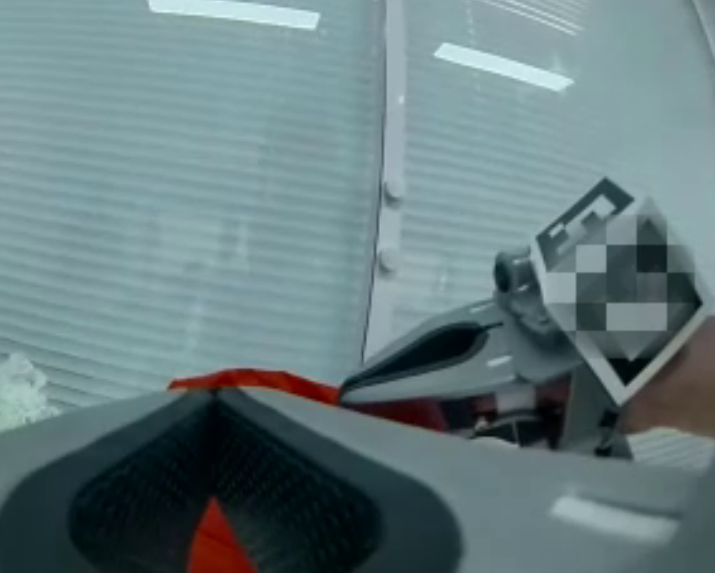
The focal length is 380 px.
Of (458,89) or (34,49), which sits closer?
(34,49)

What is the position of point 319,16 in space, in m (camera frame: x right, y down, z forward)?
(-0.033, -0.422, 0.516)

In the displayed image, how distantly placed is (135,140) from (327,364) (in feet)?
1.340

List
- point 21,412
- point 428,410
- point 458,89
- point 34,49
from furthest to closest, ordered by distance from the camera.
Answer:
1. point 458,89
2. point 34,49
3. point 21,412
4. point 428,410

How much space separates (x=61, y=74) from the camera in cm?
37.9

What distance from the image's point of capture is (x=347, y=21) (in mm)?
531

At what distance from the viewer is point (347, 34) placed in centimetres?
53.1

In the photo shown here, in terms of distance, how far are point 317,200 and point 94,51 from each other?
1.339 feet

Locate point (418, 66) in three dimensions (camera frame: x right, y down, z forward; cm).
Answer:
(11.5, -33.8, 56.5)

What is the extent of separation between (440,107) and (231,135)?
0.330 m

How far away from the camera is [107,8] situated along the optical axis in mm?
396

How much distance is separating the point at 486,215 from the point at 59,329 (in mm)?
638

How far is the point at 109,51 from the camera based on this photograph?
1.324 feet

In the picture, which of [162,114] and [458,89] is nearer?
[162,114]

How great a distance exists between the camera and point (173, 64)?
1.441 feet

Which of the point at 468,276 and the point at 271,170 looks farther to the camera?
the point at 468,276

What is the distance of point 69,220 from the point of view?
0.401 metres

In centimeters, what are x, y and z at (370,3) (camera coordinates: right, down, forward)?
(5.3, -45.9, 54.5)

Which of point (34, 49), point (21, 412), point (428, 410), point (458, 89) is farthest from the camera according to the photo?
point (458, 89)

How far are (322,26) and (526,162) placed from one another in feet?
1.309

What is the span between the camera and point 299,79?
50.6 centimetres

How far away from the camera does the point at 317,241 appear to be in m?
0.519

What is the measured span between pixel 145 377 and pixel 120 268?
150 millimetres
